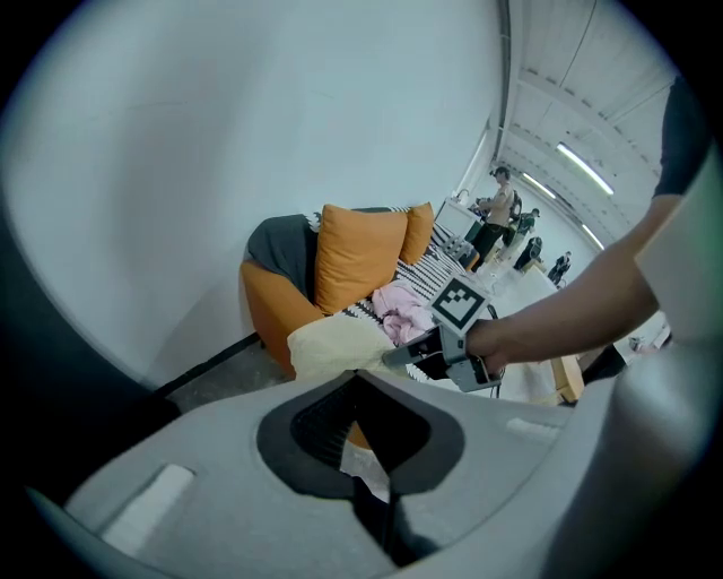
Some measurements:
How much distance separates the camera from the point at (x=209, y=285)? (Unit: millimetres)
The range from the camera to the point at (x=209, y=285) is 421mm.
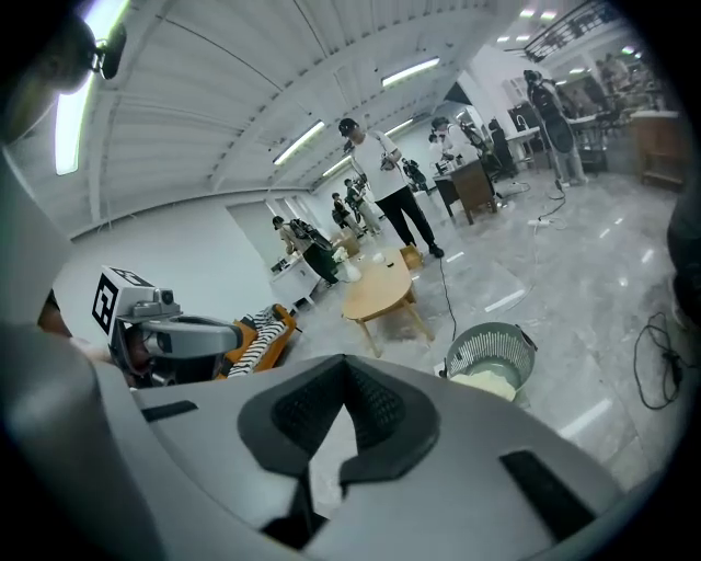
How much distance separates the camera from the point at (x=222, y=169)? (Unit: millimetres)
The range from the camera to the point at (x=222, y=169) is 2042mm.
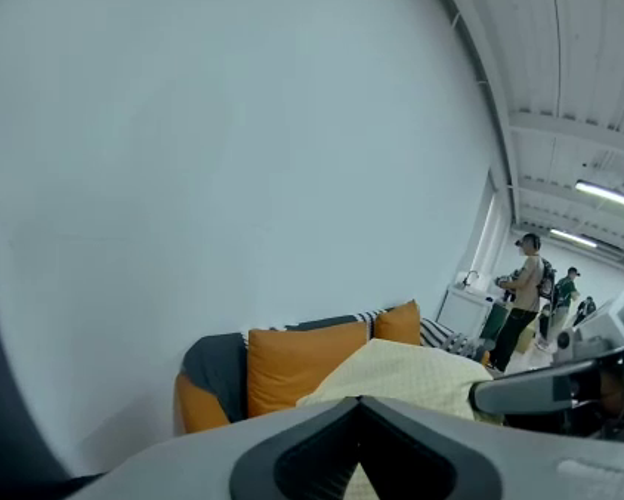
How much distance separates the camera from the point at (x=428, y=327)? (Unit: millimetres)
The range from the camera to the point at (x=428, y=327) is 1478mm.
